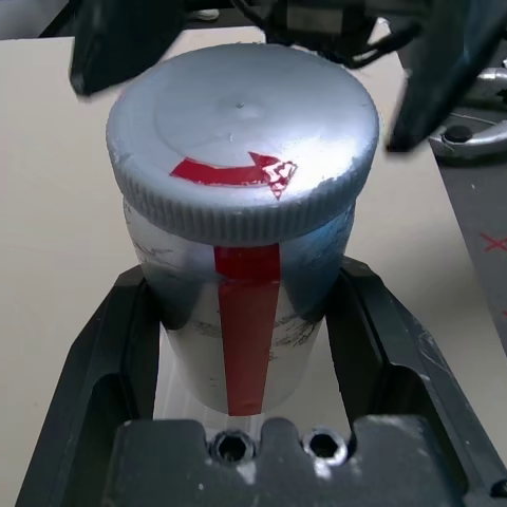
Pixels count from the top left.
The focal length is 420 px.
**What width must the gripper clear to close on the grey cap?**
49mm, roughly.

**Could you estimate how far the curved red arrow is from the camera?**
It's about 71mm away.

